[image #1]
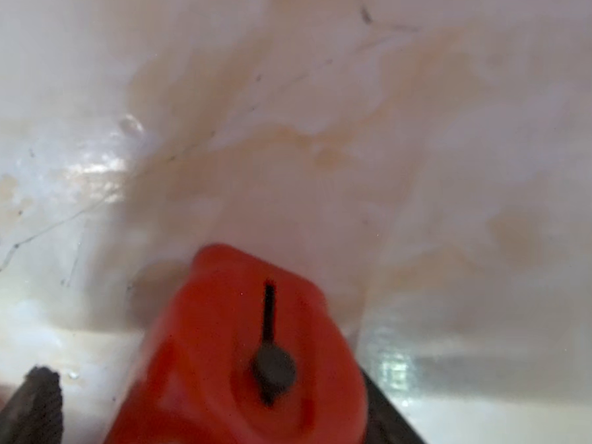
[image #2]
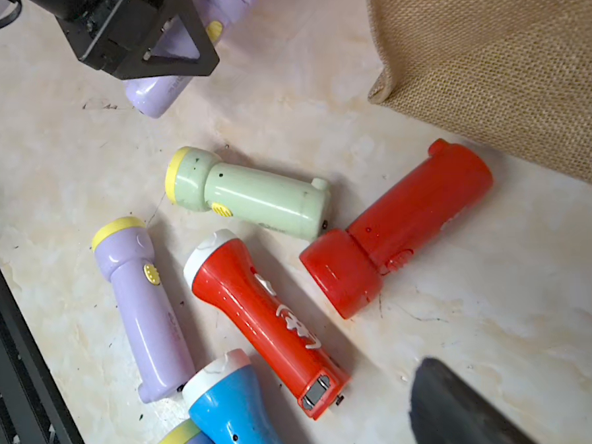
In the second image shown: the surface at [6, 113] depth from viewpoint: 46.1 cm
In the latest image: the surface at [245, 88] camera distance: 38.8 cm
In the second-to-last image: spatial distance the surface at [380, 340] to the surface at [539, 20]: 6.1 cm
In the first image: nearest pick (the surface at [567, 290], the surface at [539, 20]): The surface at [539, 20]
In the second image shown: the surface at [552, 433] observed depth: 28.7 cm
